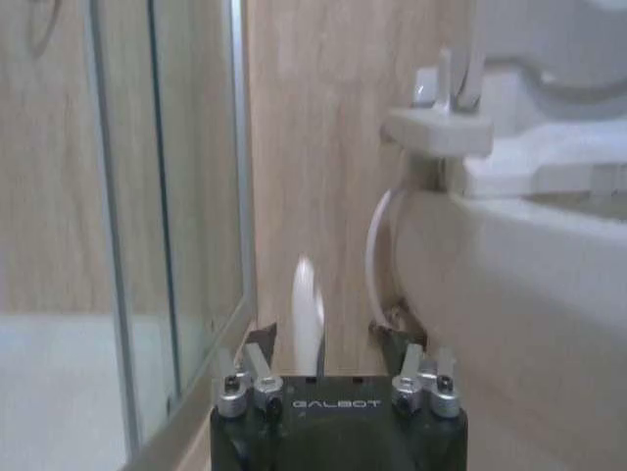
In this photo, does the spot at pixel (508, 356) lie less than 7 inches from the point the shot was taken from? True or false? False
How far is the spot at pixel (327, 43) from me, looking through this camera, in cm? 76.4 centimetres from the camera.
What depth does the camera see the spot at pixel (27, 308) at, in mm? Maybe 877 millimetres.
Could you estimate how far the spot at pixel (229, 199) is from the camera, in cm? I'd estimate 77.3 centimetres.
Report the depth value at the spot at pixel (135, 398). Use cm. Approximately 42.9 centimetres.
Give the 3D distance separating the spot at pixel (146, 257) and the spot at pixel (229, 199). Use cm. Around 34.7 centimetres.
